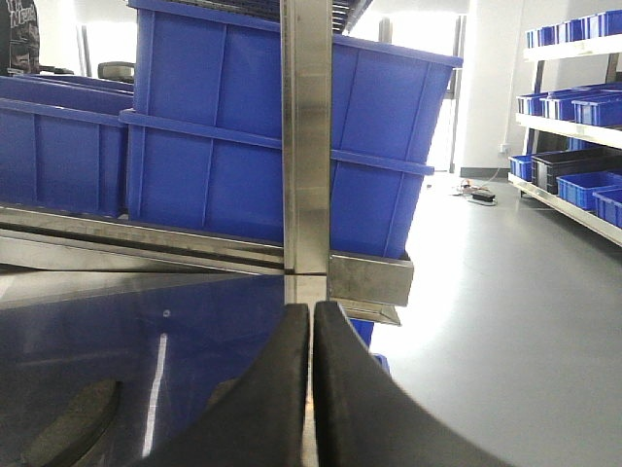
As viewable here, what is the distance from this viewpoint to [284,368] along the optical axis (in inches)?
3.36

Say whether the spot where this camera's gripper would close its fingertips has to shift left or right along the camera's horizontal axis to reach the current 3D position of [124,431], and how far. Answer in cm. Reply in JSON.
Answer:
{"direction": "left", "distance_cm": 14.0}

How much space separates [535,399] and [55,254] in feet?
5.429

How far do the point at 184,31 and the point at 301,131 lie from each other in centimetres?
22.9

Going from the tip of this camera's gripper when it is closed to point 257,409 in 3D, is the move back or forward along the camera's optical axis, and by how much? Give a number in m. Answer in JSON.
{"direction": "back", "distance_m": 0.048}

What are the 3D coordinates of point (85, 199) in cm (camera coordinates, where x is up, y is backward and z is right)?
(3.1, -79.0, -36.6)

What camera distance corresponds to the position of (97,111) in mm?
1042

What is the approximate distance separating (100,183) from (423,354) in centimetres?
157.5

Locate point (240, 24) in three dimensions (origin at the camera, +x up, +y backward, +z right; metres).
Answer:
(0.266, -0.661, -0.094)

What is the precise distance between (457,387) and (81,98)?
154.0 cm

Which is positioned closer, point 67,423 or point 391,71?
point 67,423

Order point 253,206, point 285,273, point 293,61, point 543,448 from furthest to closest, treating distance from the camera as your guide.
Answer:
1. point 543,448
2. point 253,206
3. point 285,273
4. point 293,61

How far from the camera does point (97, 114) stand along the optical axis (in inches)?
28.77

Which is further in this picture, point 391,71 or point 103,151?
point 103,151

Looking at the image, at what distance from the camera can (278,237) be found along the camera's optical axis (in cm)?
74.9

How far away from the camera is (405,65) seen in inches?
26.41

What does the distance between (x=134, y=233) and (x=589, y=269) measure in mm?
2867

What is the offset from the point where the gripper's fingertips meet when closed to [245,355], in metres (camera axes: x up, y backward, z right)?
(-0.102, -0.345, -0.062)

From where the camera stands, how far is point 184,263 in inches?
26.40

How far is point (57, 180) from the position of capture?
2.563 feet

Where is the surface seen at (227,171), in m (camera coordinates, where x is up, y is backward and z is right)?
(0.071, -0.722, -0.122)

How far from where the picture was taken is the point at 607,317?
2.275 metres

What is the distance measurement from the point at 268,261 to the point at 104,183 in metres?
0.306

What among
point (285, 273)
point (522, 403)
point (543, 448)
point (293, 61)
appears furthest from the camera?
point (522, 403)

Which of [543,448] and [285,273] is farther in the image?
[543,448]

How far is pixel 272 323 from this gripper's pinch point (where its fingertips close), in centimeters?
41.7

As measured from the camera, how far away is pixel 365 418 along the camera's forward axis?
0.070 metres
